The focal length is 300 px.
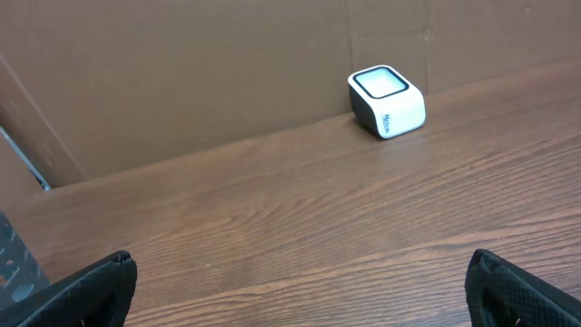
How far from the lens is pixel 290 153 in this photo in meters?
0.526

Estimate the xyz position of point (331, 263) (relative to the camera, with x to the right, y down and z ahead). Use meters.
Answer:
(0.041, 0.102, 0.301)

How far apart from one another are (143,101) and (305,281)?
49.6 cm

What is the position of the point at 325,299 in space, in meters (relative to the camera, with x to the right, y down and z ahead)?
(0.031, 0.124, 0.269)

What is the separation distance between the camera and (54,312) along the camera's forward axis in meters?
0.063

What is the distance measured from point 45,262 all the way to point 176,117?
0.327 meters

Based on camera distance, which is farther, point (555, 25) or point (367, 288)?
point (555, 25)

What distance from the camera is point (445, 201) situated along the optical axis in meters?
0.338

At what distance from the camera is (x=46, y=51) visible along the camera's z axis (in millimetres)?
538

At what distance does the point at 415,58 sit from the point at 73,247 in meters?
0.675

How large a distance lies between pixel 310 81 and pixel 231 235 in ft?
1.160

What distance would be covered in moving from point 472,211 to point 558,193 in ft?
0.297

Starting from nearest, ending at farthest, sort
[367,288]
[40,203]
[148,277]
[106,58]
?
1. [367,288]
2. [148,277]
3. [106,58]
4. [40,203]

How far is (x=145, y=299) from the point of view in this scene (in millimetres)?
318

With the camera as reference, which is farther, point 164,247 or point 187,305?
point 164,247

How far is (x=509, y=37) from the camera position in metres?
0.569

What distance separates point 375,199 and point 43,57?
0.641 meters

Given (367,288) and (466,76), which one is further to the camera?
(466,76)

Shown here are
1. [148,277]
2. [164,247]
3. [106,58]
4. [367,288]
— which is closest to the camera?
[367,288]

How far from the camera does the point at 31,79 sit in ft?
1.840

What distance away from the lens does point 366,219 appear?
0.344m

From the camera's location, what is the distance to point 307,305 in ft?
0.881

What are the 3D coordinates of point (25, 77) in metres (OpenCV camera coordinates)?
(-0.508, -0.166, 0.559)
